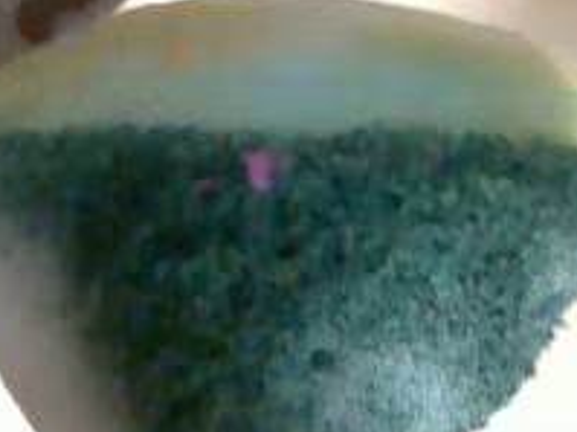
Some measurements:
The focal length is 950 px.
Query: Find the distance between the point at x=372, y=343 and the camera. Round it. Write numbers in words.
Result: Seven centimetres
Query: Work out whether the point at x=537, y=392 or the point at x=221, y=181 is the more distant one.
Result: The point at x=537, y=392
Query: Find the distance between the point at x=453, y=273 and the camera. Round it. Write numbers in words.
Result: Eight centimetres
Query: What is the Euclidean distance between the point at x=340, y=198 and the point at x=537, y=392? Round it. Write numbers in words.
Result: Sixteen centimetres
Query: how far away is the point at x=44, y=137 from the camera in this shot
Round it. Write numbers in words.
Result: Eight centimetres
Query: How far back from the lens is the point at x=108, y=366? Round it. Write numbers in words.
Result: Seven centimetres
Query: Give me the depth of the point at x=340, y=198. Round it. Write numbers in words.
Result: Seven centimetres
